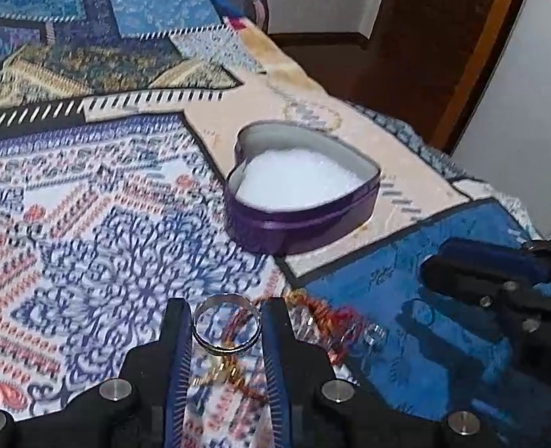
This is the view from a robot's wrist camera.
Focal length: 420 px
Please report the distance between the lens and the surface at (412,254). 0.253 m.
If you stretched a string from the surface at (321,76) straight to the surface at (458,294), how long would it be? 1.821 m.
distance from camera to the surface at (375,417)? 0.074 m.
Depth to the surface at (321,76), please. 1.843 m.
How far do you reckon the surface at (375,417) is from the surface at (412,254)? 0.192 m.
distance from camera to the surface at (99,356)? 0.174 m.
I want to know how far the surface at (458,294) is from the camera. 0.173 m.
